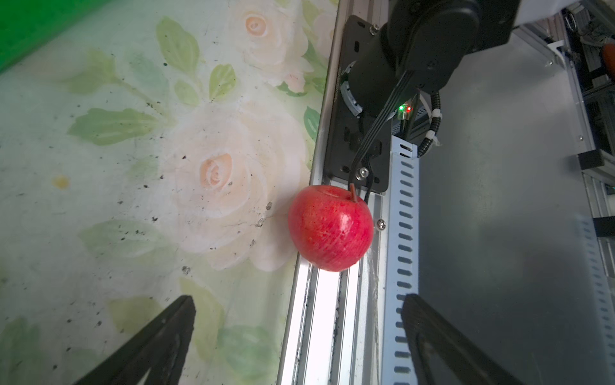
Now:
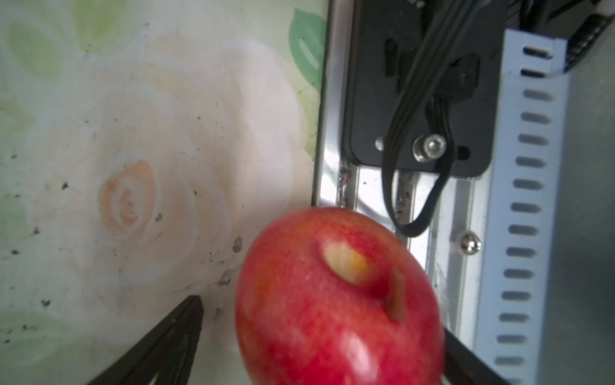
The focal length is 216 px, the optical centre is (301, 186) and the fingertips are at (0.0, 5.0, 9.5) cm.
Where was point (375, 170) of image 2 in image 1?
[340, 181]
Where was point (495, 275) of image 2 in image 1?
[394, 245]
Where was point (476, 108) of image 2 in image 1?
[381, 162]
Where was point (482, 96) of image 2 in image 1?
[383, 158]
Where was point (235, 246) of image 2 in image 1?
[267, 206]
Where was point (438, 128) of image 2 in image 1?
[365, 166]
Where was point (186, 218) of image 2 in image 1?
[244, 187]
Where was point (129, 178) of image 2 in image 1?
[219, 160]
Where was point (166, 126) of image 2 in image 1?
[242, 140]
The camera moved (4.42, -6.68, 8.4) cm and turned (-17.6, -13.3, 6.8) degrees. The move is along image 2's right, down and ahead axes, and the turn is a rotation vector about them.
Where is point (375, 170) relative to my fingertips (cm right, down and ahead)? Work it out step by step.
In image 1: (340, 181)
Lens distortion: small
Without the rotation = (340, 181) rotated by (17.6, 13.3, -6.8) degrees = (394, 100)
Disparity in y = 100 - 170 = -70 px
Pixels from centre = 100 - 186 = -86 px
Depth = (focal length · move down - pixels from centre · move ahead) / disparity = (216 · (-6.68) - (-86) · 8.4) / (-70) = (-1442.88 - (-722.4)) / (-70) = -720.48 / (-70) = 10.3 cm
Right of the camera = (x - centre x) · depth / focal length = (375 - 301) · 10.3 / 216 = 3.5 cm
Down from the camera = (y - centre y) · depth / focal length = (170 - 186) · 10.3 / 216 = -0.8 cm
From the fingertips = (right, down, depth) - fingertips = (3.5, -0.8, 10.3) - (0.0, 5.0, 9.5) = (3.5, -5.8, 0.8) cm
Between the fingers? no
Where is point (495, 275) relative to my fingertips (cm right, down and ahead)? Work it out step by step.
In image 1: (394, 245)
Lens distortion: small
Without the rotation = (394, 245) rotated by (17.6, 13.3, -6.8) degrees = (461, 165)
Disparity in y = 165 - 275 = -110 px
Pixels from centre = 165 - 186 = -21 px
Depth = (focal length · move down - pixels from centre · move ahead) / disparity = (216 · (-6.68) - (-21) · 8.4) / (-110) = (-1442.88 - (-176.4)) / (-110) = -1266.48 / (-110) = 11.5 cm
Right of the camera ≈ 10.4 cm
Down from the camera ≈ 4.5 cm
From the fingertips = (right, down, depth) - fingertips = (10.4, 4.5, 11.5) - (0.0, 5.0, 9.5) = (10.4, -0.5, 2.0) cm
Between the fingers? no
